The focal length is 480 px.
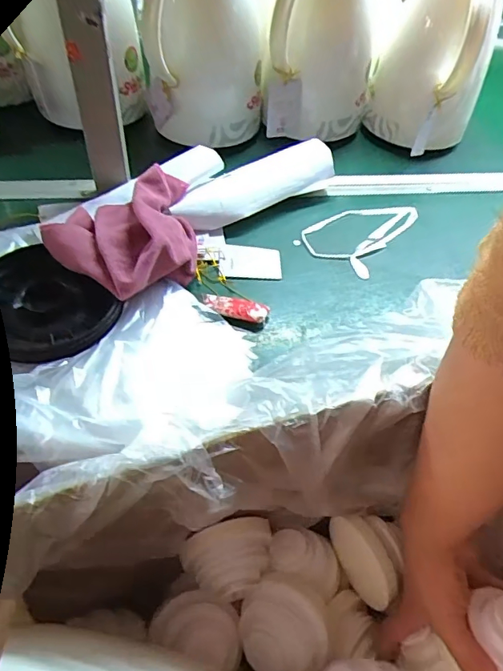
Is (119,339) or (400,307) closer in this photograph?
(119,339)

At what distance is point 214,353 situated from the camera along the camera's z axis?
45.6 centimetres

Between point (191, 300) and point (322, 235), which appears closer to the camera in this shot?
point (191, 300)

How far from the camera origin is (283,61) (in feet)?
2.254

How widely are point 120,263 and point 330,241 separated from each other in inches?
10.20

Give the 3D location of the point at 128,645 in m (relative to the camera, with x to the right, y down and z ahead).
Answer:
(-0.086, 0.216, 0.335)

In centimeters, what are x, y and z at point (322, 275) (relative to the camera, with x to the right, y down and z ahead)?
(8.1, -6.8, 55.1)

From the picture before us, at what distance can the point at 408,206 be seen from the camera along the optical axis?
0.645 m

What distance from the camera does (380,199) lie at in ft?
2.135

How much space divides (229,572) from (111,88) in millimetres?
493

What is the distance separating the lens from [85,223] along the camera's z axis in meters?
0.506

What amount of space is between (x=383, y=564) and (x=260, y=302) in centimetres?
27.9

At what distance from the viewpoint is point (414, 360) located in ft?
1.191

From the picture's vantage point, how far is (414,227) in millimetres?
619

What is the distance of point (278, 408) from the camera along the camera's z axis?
1.073ft

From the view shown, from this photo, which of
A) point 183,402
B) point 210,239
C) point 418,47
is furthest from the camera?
point 418,47

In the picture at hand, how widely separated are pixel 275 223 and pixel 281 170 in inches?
3.08

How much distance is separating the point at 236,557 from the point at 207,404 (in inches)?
5.43

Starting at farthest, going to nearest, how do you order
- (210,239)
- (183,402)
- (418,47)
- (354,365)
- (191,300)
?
(418,47)
(210,239)
(191,300)
(183,402)
(354,365)

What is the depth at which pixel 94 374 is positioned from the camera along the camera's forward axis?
422 mm

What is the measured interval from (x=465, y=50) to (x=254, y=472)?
0.600 meters

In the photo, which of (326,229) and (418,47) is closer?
(326,229)

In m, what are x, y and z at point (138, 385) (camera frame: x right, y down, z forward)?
(-0.099, 0.044, 0.421)
